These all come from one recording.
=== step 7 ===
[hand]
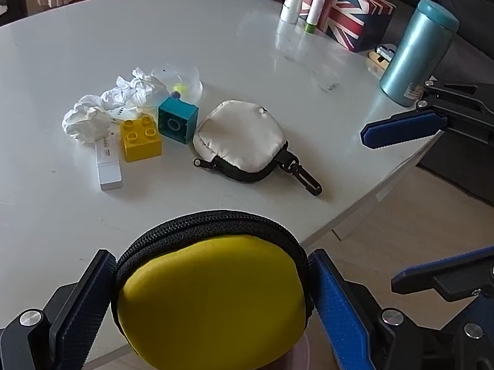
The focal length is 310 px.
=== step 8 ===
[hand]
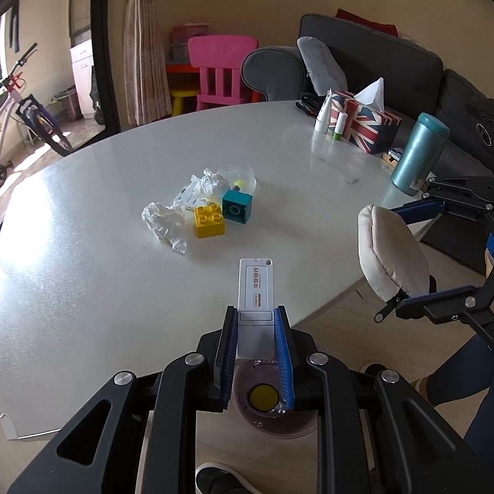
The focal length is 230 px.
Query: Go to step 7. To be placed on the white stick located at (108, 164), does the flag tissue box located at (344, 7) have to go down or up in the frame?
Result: Down
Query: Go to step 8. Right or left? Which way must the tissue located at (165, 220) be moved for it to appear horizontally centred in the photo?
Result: Right
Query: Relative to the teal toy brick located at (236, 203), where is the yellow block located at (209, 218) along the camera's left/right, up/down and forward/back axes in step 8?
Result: Left 3.1 cm, down 1.8 cm and back 0.2 cm
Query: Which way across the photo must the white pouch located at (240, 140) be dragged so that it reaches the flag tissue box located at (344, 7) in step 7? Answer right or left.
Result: Right
